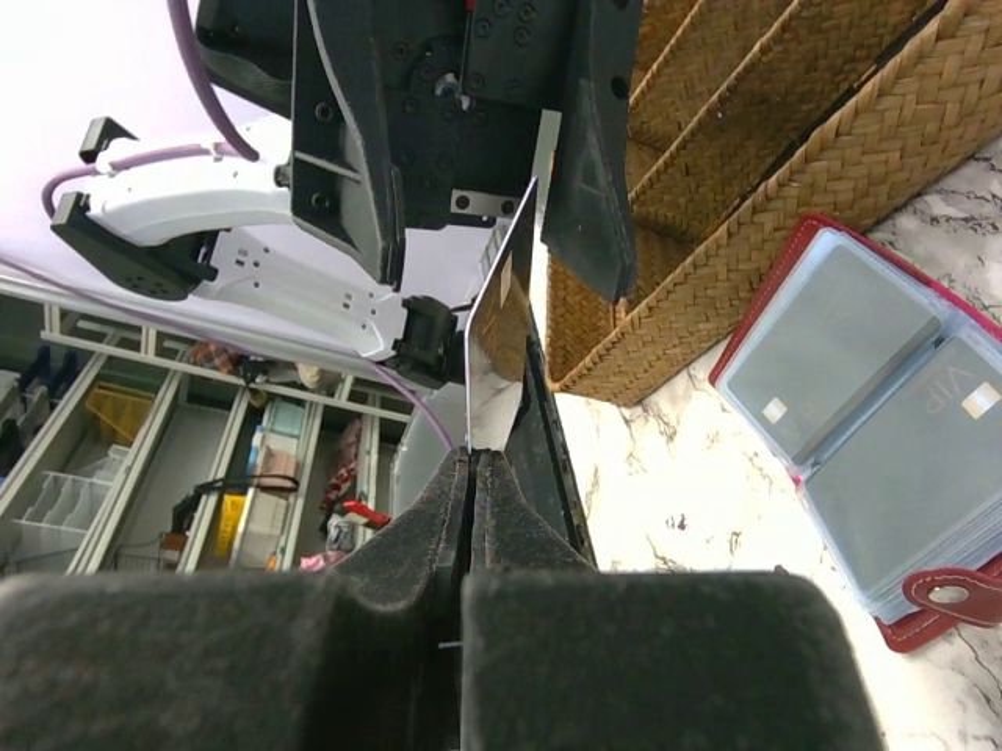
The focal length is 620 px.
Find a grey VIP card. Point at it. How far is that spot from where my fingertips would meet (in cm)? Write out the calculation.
Where the fingertips would meet: at (481, 460), depth ≈ 14.9 cm
Grey VIP card: at (850, 327), depth ≈ 25.4 cm
Forward = object depth - fingertip depth = 25.4 - 14.9 = 10.5 cm
Right of the fingertips ≈ 15.0 cm
Down from the fingertips ≈ -4.1 cm
Straight-line distance = √(forward² + right² + down²) = √(10.5² + 15.0² + (-4.1)²) = 18.8 cm
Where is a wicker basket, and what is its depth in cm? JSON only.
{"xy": [927, 110], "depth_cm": 22.2}
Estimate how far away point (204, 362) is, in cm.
270.9
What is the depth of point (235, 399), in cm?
291.1
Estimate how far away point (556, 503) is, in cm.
52.5
